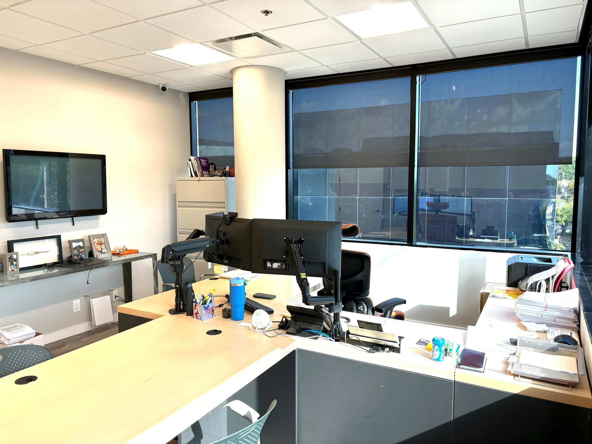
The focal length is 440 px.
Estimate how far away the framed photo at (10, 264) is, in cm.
386.9
